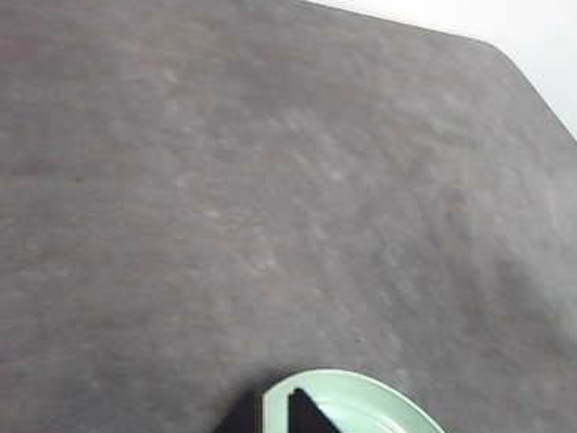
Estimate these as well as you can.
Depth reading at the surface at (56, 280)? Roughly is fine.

0.44 m.

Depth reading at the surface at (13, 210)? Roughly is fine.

0.45 m.

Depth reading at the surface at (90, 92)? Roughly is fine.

0.57 m.

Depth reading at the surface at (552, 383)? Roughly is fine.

0.65 m.

